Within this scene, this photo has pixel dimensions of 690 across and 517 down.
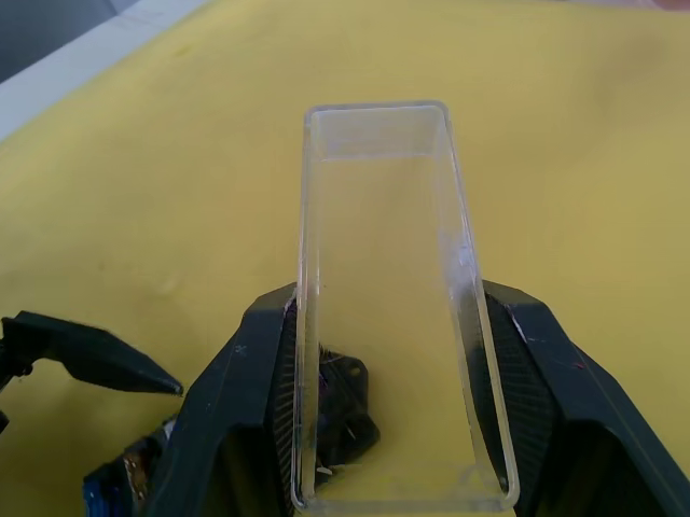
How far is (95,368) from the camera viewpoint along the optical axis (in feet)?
0.54

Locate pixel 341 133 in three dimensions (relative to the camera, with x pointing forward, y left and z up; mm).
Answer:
(121, 2, 35)

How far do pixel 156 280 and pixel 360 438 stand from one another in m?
0.16

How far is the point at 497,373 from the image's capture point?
0.07 meters

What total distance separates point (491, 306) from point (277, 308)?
40 mm

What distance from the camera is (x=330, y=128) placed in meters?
0.12

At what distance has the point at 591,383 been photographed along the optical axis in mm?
61

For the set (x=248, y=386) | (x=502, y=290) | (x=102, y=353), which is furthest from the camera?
(x=102, y=353)

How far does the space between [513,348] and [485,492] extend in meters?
0.02

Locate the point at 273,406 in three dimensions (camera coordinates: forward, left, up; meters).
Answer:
(0.060, 0.011, -0.022)

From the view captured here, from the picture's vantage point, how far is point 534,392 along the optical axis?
6.3 cm

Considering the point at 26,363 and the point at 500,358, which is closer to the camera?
the point at 500,358

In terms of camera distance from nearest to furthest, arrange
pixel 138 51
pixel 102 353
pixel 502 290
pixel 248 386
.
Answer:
1. pixel 248 386
2. pixel 502 290
3. pixel 102 353
4. pixel 138 51

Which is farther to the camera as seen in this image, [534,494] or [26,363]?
[26,363]

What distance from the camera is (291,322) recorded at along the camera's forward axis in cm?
7.9

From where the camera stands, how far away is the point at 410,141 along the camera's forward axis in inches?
4.89

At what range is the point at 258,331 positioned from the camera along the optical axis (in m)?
0.07

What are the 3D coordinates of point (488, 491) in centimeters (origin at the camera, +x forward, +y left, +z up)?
(6.7, -2.3, -3.8)

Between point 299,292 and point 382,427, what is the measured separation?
0.06 metres

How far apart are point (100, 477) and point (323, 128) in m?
0.14

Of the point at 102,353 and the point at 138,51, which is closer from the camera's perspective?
the point at 102,353

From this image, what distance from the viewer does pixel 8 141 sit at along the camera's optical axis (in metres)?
0.40

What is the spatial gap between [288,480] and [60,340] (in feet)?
0.46
